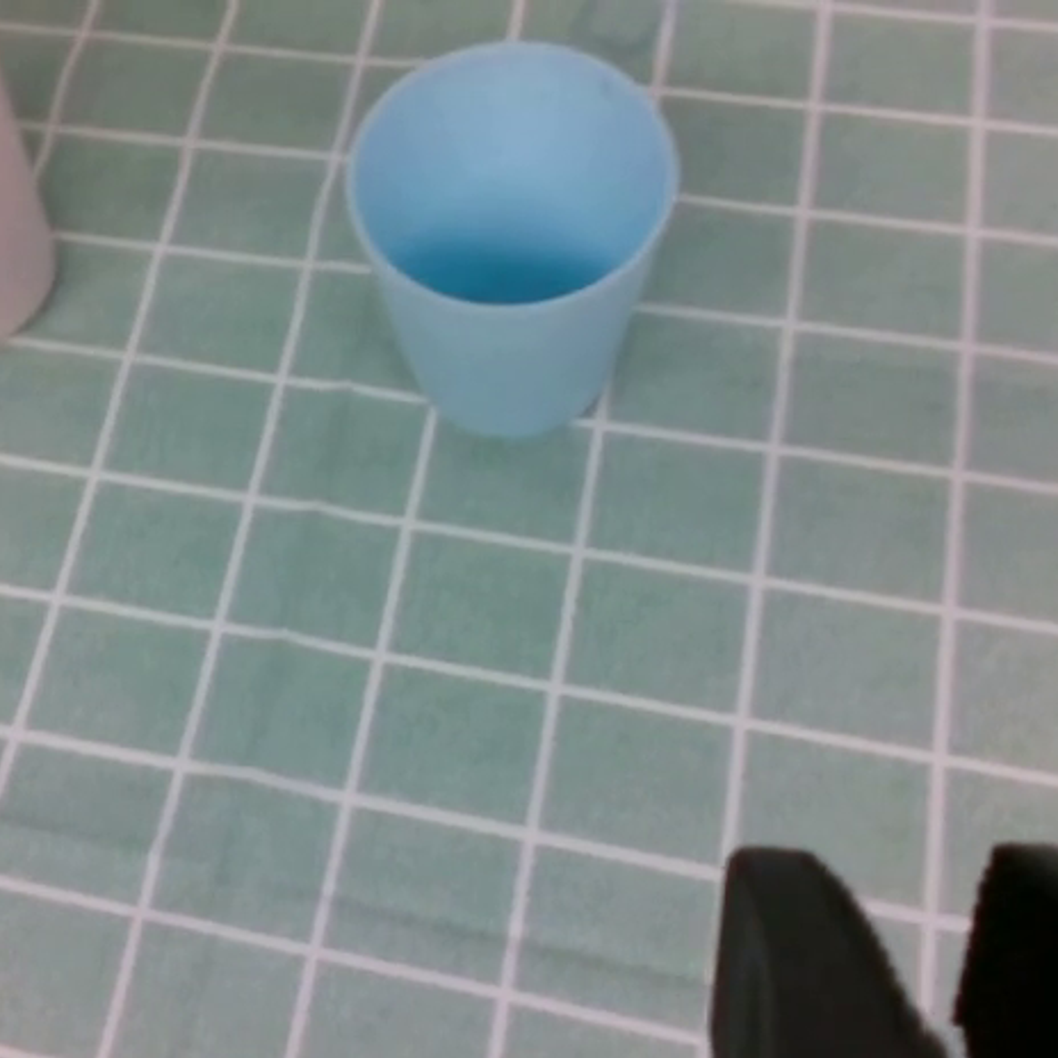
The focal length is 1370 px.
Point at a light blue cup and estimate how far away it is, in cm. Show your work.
Position in the image: (514, 172)
Edges: (431, 399), (560, 48)
Size in the image = √((560 - 431)² + (399 - 48)²) = 374 px
Actual size ≈ 9.6 cm
Distance = focal length · actual size / size in the image = 1370 · 9.6 / 374 = 35.2 cm
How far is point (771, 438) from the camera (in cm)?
39.3
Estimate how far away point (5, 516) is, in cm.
40.8
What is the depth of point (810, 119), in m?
0.432
